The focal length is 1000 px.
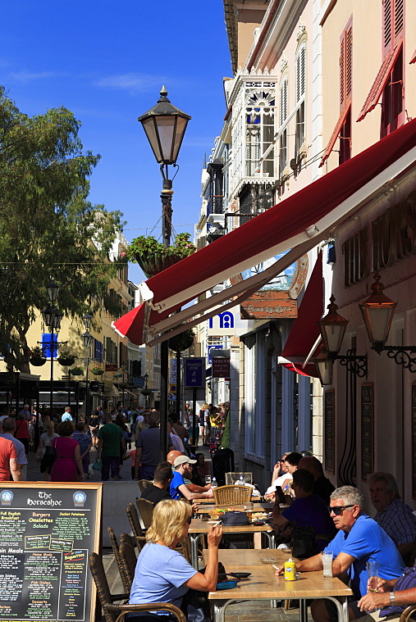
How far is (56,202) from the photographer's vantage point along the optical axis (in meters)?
32.6

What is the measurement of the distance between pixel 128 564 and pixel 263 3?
86.2 ft

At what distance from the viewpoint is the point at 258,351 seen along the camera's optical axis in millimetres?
23775

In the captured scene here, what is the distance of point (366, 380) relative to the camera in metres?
11.1

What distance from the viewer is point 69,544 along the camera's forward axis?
27.7 ft

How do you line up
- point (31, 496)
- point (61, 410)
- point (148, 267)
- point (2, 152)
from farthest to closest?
point (61, 410) → point (2, 152) → point (148, 267) → point (31, 496)

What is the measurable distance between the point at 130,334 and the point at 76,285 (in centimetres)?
2720

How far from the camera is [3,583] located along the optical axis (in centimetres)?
842

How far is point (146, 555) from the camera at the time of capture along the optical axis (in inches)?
250

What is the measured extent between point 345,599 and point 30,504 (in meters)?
3.46

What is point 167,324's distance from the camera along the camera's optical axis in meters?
9.61

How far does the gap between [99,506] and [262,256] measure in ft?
8.80

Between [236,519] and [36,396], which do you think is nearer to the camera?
[236,519]

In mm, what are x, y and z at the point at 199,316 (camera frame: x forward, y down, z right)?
(12703, 74, -104)

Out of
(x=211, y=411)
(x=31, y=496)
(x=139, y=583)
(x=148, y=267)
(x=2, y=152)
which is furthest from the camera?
(x=211, y=411)

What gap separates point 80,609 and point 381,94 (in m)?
5.83

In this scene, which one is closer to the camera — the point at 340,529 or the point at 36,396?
the point at 340,529

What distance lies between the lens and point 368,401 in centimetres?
1099

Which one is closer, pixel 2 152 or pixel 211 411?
pixel 2 152

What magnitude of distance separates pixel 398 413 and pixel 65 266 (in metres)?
25.0

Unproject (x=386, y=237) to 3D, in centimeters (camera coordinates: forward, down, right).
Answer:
(969, -72, 174)

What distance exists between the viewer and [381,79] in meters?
10.0

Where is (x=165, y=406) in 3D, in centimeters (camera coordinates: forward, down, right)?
(1098, 106, -47)
